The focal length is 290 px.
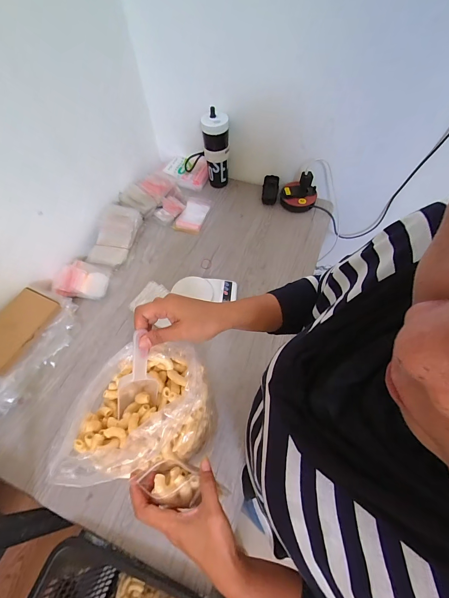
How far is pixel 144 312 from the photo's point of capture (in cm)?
37.2

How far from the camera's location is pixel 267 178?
3.382ft

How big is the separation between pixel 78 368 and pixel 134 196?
0.561m

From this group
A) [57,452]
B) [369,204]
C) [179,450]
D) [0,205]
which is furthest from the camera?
[369,204]

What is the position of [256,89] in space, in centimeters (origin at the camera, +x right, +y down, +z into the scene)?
(9.0, -59.4, 81.5)

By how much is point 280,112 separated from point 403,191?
1.533 ft

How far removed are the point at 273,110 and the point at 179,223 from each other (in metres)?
0.449

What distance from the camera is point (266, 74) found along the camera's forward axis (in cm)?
72.9

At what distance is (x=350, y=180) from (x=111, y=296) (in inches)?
33.33

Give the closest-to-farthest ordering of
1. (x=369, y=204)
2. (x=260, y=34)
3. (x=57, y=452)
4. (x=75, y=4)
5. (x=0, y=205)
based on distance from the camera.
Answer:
1. (x=57, y=452)
2. (x=260, y=34)
3. (x=0, y=205)
4. (x=75, y=4)
5. (x=369, y=204)

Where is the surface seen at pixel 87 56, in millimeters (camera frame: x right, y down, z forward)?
(-413, -729, 867)

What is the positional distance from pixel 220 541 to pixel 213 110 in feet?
3.245

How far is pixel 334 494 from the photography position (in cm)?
23.2

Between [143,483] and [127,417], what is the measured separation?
85mm

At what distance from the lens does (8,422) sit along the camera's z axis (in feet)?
2.191

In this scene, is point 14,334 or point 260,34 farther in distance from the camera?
point 14,334

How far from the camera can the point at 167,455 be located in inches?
14.60

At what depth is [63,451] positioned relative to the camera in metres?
0.328

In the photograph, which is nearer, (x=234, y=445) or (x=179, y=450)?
(x=179, y=450)

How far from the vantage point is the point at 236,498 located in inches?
23.03

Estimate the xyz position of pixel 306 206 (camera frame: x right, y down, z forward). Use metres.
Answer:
(0.272, -0.305, 0.955)

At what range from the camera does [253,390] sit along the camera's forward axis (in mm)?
703

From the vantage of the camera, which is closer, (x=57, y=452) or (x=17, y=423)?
(x=57, y=452)
